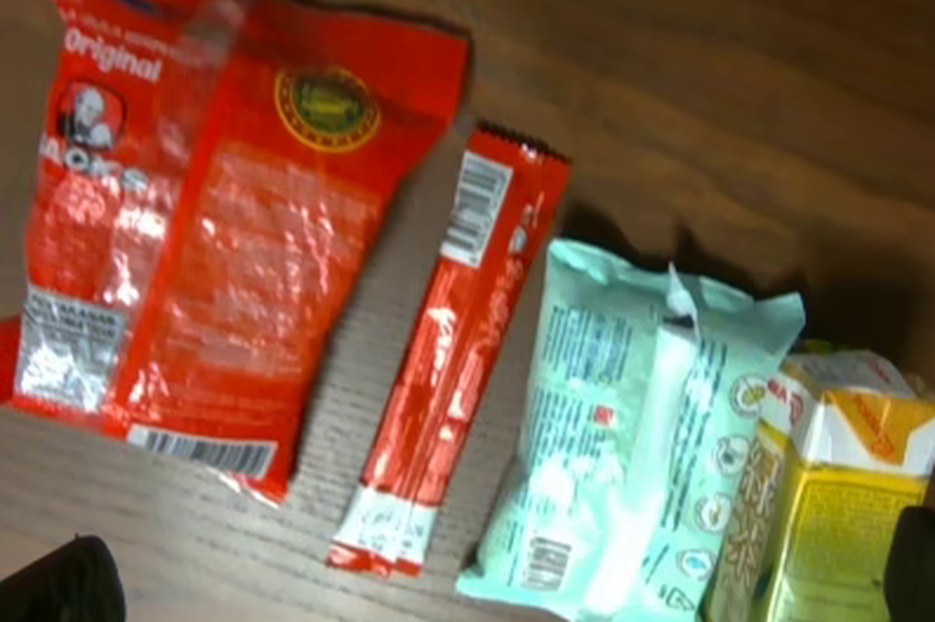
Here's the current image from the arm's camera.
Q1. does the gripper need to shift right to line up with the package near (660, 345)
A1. Yes

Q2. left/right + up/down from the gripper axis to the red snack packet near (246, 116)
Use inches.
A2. 2.5 to the left, 1.3 up

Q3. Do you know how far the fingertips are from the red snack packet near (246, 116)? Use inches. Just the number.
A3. 5.9

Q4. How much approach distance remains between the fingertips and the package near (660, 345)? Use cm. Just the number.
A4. 13.1

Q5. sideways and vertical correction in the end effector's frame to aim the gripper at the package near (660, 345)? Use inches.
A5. 2.0 to the right, 1.3 down

